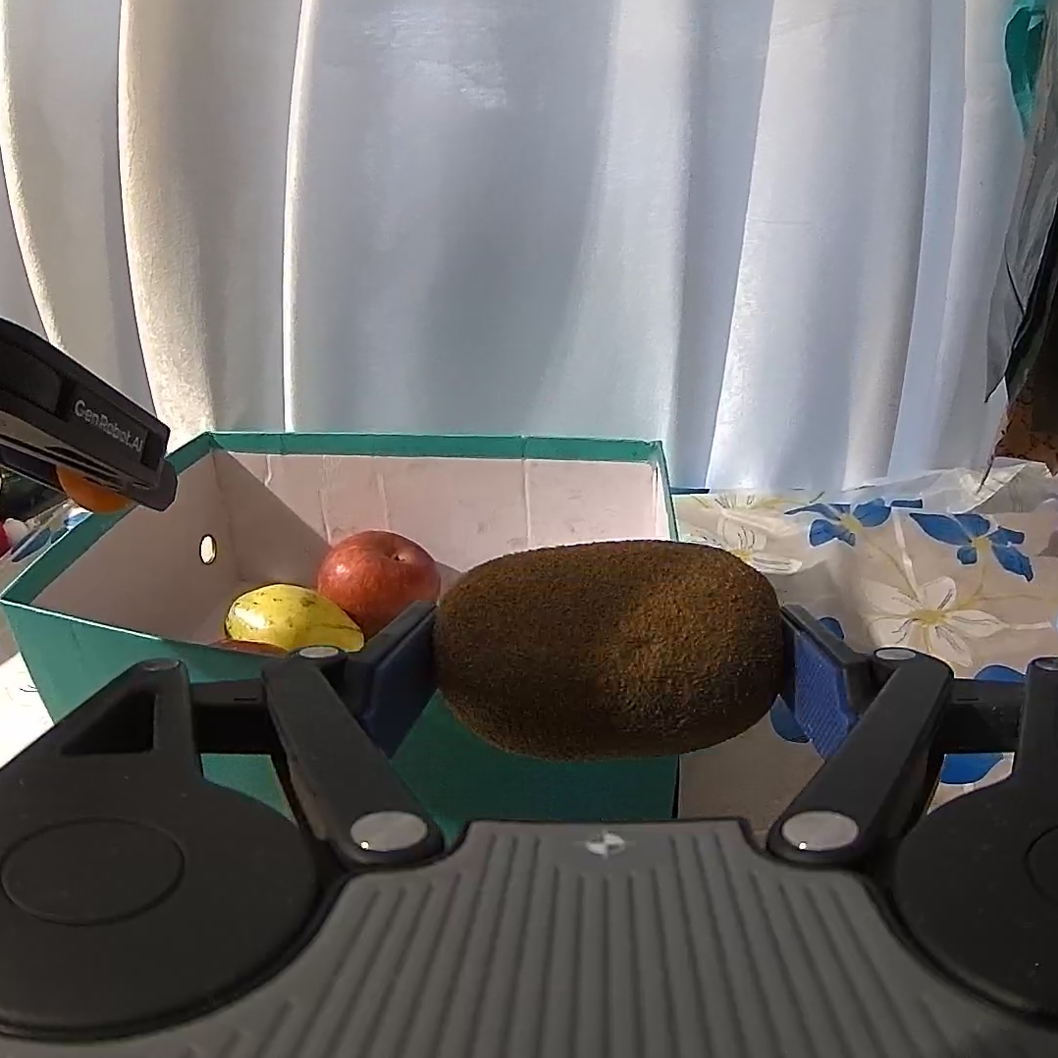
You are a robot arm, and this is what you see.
Locate the orange with one point.
Answer:
91,495
Give the pixel coordinates of a floral cloth.
Answer:
1038,598
how wide would u say the brown kiwi @ 611,652 is
Use cm. A rough figure will do. Say it as you would aloud.
Answer:
Four centimetres.
